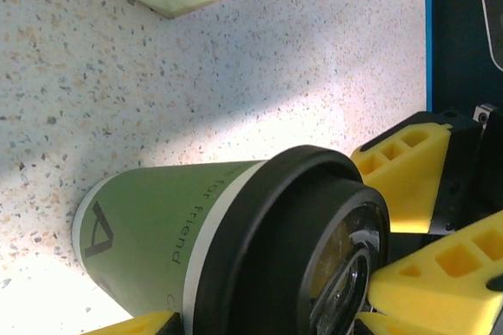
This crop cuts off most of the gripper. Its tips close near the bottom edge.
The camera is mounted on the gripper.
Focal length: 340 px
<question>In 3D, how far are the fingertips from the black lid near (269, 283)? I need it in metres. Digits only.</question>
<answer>0.018</answer>
